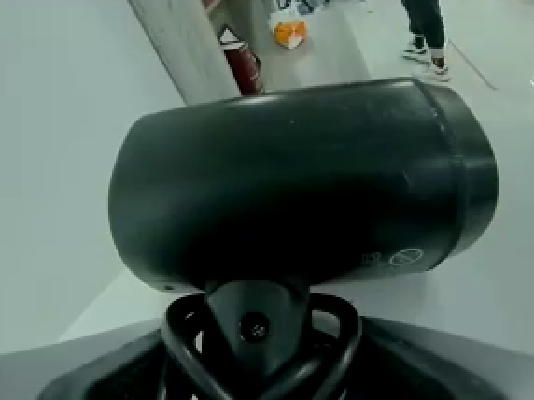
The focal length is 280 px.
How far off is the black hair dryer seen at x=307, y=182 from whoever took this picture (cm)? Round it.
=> Around 7 cm
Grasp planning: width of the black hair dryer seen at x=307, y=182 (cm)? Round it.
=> Around 6 cm
